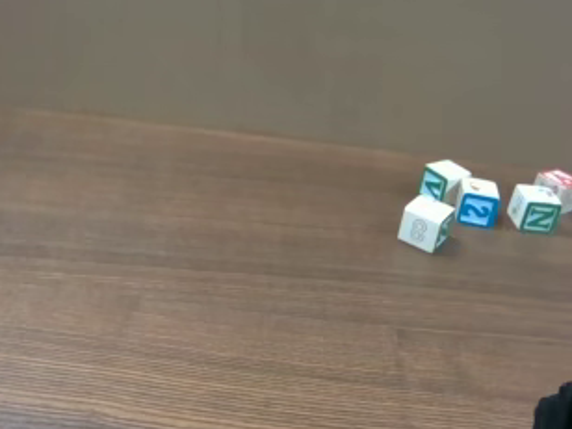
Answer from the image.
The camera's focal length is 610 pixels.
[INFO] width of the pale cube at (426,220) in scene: 3 cm
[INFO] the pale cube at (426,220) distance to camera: 46 cm
